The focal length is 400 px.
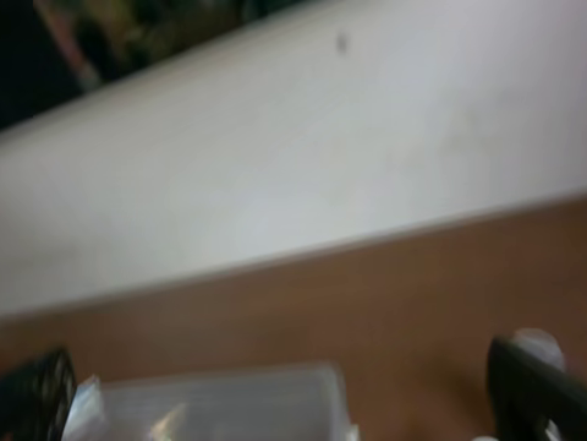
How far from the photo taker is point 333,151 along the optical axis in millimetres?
651

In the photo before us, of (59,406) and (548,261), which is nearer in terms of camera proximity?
(59,406)

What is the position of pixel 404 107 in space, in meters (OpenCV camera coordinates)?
(0.162, -0.167, 0.598)

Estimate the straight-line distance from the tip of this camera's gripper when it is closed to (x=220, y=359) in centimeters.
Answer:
52.7

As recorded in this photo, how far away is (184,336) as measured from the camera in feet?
2.14

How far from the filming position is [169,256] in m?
0.81

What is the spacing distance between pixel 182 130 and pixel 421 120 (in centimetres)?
38.1

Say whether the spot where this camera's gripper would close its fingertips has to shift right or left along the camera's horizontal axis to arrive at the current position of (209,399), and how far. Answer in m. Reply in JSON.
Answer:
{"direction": "left", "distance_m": 0.087}

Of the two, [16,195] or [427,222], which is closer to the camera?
[427,222]

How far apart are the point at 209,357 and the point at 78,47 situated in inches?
21.84

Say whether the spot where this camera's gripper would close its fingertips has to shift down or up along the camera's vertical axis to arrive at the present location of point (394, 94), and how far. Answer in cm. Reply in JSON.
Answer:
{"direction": "up", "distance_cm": 21.8}

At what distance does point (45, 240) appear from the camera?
0.81m

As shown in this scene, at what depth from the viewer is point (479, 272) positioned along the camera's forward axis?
0.57 m

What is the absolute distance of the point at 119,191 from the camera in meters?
0.73

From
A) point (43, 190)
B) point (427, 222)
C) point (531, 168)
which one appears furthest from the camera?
point (43, 190)

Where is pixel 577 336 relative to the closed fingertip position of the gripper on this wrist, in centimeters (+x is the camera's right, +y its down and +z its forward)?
(31.1, 9.0, 35.1)

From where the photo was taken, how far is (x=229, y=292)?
71.6 cm

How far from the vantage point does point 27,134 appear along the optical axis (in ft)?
2.27

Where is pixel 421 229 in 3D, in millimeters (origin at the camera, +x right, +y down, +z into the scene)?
(216, 16, 694)

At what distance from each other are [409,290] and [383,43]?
0.35 meters

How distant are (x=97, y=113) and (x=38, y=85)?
146 millimetres

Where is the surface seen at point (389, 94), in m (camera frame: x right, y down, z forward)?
(0.139, -0.184, 0.591)

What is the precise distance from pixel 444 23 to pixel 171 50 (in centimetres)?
40.4

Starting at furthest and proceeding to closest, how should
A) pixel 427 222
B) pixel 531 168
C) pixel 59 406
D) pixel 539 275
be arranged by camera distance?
pixel 427 222, pixel 531 168, pixel 539 275, pixel 59 406

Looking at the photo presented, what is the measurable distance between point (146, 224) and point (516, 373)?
764 mm

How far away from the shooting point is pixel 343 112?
0.61 m

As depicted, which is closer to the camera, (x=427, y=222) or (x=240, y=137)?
(x=240, y=137)
